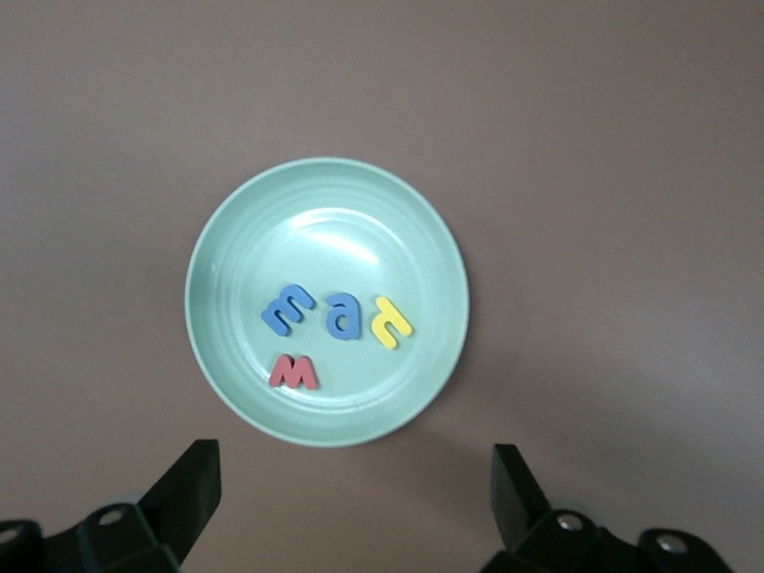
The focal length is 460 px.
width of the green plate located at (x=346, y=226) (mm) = 200
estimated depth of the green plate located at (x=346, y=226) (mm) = 340
